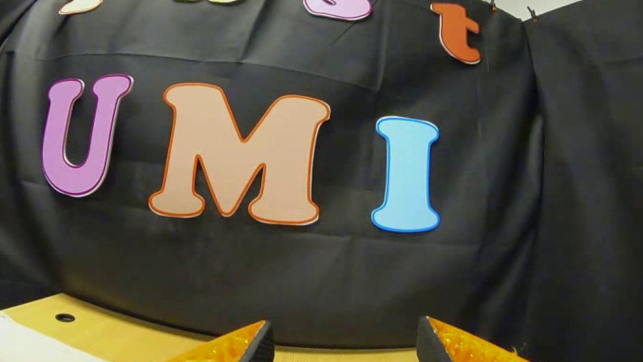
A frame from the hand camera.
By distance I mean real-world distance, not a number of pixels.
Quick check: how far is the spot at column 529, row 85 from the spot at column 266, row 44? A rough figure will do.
approximately 81cm
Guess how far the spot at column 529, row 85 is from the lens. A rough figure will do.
approximately 77cm
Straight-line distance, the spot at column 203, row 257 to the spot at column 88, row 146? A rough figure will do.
approximately 37cm
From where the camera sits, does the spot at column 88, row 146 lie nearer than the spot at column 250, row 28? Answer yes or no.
yes
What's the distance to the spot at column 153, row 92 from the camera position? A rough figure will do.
approximately 54cm
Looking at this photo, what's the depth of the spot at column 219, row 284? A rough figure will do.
approximately 55cm
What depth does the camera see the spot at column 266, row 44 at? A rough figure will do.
approximately 60cm
